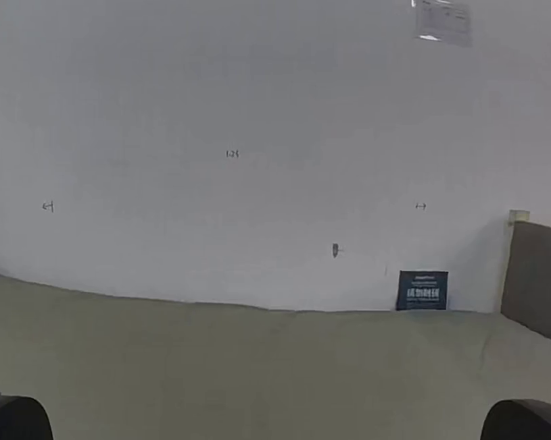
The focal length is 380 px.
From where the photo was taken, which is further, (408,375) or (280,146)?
(280,146)

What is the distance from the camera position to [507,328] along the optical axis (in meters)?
0.950

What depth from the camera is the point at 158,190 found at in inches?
45.85

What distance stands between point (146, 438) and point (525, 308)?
40.94 inches

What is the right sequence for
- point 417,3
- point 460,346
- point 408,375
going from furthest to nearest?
point 417,3
point 460,346
point 408,375

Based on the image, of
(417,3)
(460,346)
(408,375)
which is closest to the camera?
(408,375)

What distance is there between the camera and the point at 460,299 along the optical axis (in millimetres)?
1213

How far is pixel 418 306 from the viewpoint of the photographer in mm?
1208

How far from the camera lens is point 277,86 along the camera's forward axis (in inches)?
44.59

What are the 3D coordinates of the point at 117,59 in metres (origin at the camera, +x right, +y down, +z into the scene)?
(-0.515, -0.523, 1.114)

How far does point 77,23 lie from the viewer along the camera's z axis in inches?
43.08

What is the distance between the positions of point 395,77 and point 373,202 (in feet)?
1.337

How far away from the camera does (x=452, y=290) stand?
1.209m

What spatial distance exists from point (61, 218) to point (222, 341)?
72.8 centimetres

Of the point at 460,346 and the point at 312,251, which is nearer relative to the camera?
the point at 460,346

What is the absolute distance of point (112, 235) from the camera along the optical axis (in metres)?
1.178

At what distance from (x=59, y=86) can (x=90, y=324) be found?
31.63 inches

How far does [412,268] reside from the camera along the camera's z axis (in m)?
1.201

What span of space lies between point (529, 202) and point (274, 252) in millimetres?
923

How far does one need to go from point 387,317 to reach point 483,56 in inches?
36.76

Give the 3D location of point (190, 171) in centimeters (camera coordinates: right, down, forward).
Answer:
(-26.0, -15.1, 115.9)

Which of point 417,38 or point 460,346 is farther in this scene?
point 417,38

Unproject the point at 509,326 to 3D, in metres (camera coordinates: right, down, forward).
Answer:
(0.680, 0.310, 0.958)
